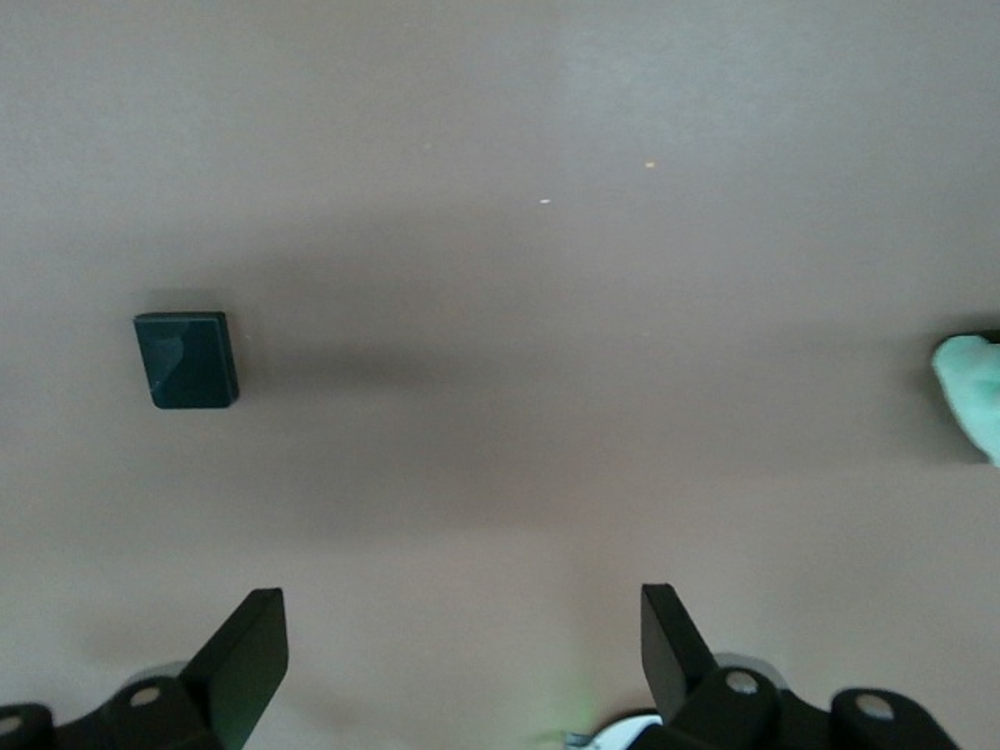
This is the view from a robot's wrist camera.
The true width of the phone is 7.6 centimetres.
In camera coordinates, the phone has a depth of 50.3 centimetres.
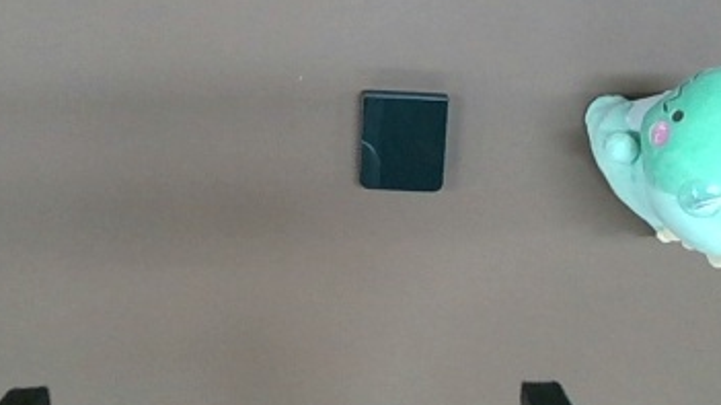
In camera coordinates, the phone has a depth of 66.7 centimetres.
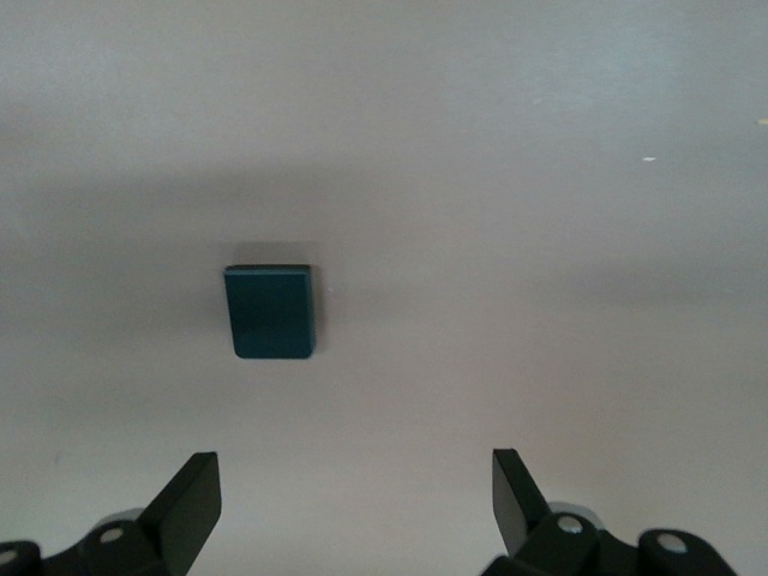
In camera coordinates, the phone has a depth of 39.3 centimetres.
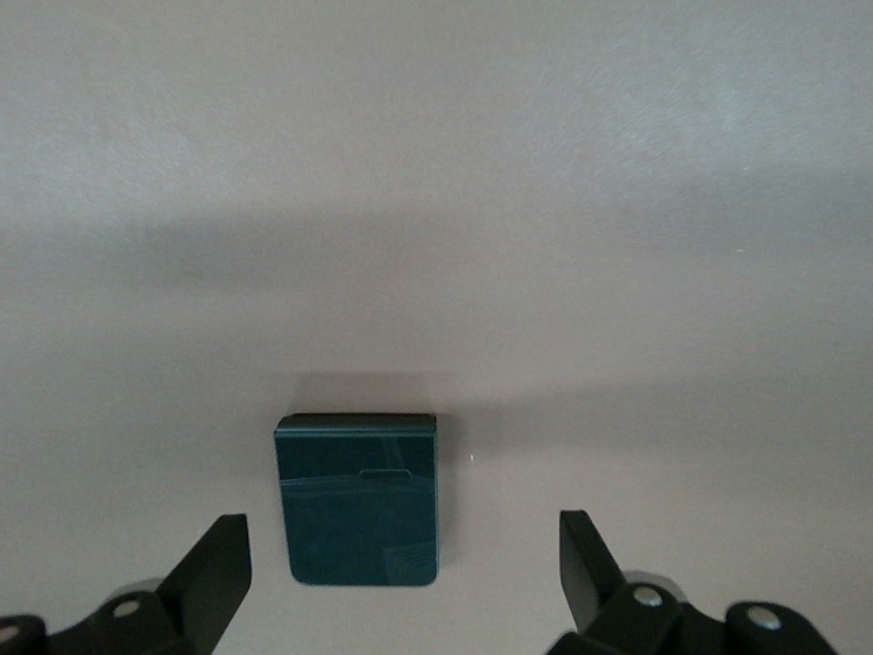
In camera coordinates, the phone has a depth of 23.3 centimetres.
